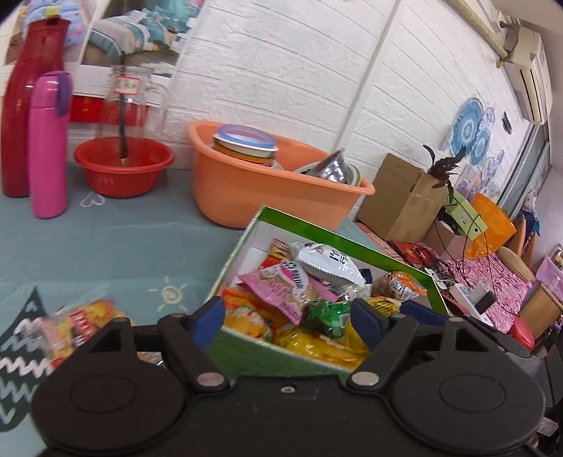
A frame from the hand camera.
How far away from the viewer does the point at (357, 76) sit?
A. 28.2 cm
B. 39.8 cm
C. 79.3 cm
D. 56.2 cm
D
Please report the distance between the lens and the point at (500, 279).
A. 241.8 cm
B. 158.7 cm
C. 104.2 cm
C
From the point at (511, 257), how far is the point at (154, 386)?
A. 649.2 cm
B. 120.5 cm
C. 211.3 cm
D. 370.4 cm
C
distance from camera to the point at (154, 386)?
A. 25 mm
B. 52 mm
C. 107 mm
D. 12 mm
B
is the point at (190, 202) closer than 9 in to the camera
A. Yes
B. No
B
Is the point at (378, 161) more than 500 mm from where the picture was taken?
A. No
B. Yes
B
